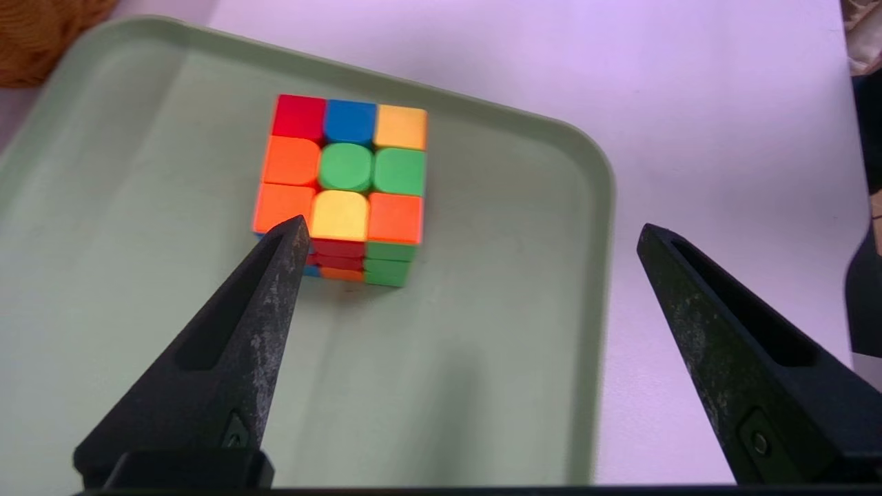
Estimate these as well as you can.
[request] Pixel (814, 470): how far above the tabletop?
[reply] 13.7 centimeters
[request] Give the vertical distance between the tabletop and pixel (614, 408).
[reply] 0.0 centimeters
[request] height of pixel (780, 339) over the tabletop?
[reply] 12.8 centimeters
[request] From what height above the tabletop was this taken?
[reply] 20.0 centimeters
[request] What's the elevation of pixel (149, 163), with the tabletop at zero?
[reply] 0.0 centimeters
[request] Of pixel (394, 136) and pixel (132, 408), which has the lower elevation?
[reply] Pixel (394, 136)
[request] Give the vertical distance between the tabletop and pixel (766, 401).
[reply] 13.1 centimeters
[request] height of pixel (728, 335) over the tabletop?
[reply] 12.5 centimeters
